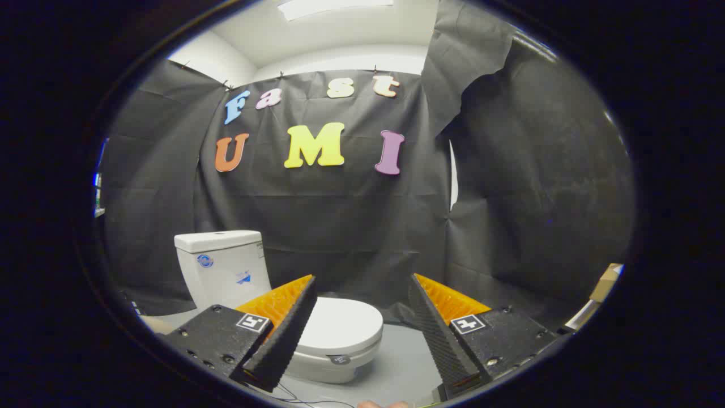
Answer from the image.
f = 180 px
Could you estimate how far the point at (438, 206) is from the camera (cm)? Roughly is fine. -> ~73cm
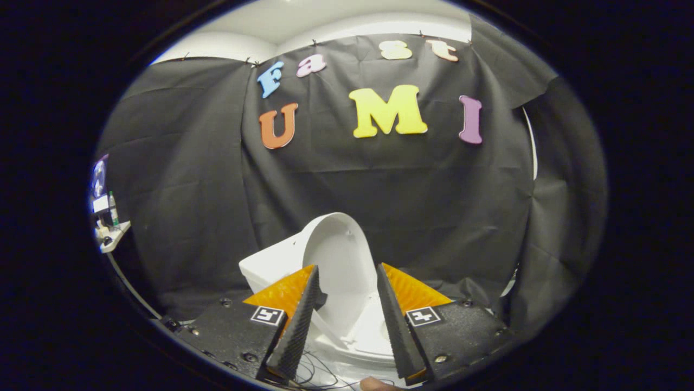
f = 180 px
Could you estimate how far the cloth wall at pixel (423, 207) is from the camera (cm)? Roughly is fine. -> ~54cm
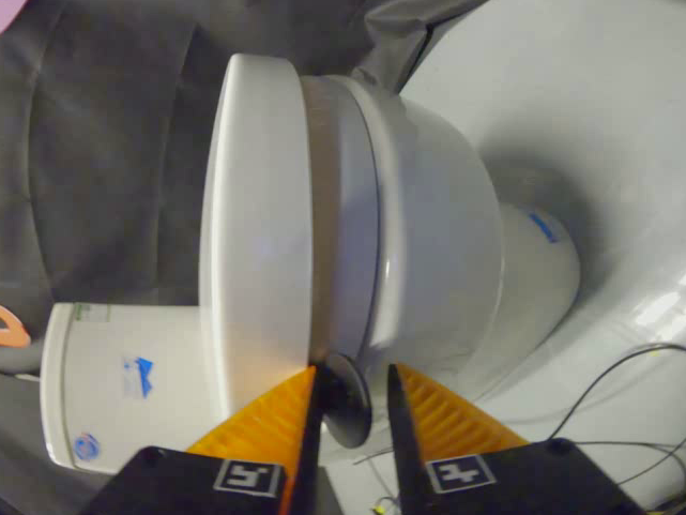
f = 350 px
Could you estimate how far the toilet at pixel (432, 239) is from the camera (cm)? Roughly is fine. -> ~15cm
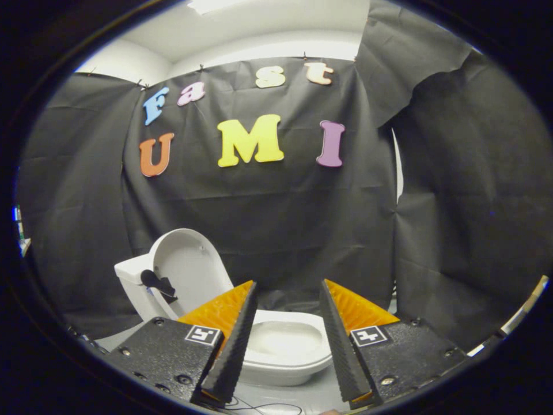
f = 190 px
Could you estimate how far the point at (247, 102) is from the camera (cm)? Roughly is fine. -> ~64cm
